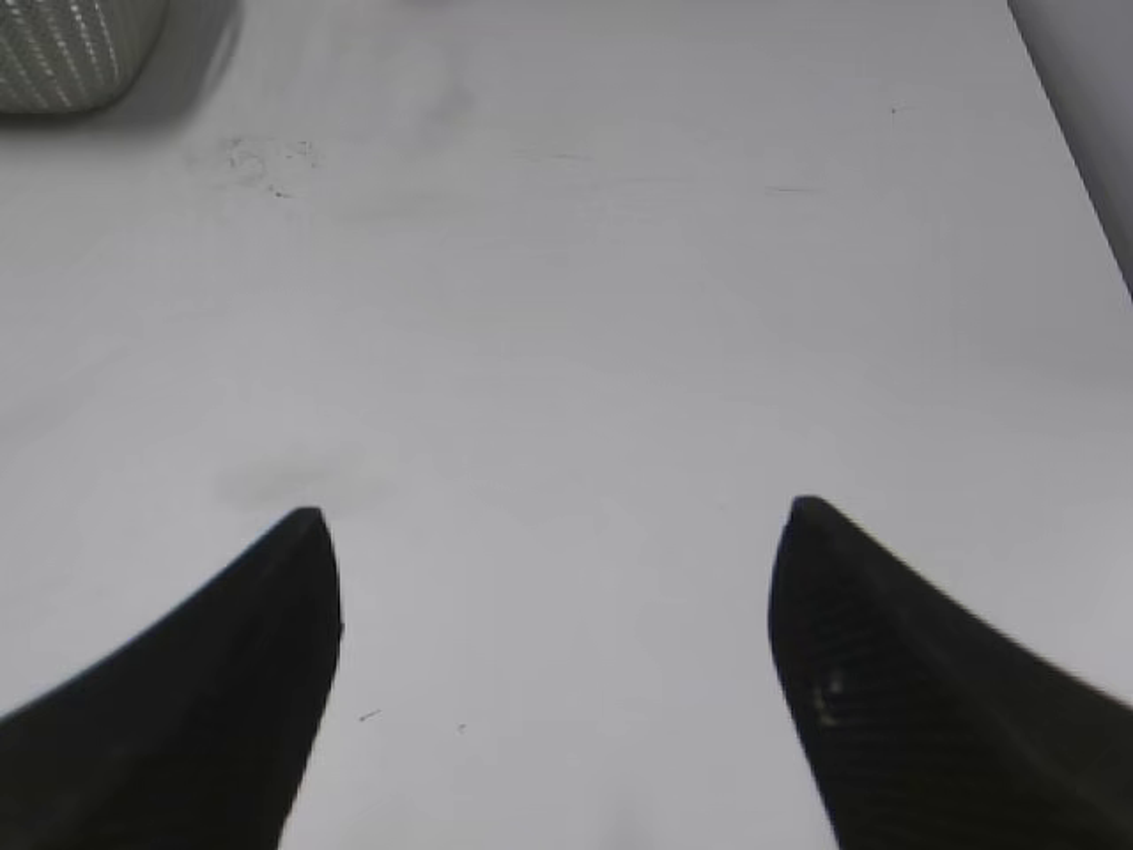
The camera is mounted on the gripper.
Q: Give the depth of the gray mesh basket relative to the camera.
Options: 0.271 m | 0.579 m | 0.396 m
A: 0.396 m
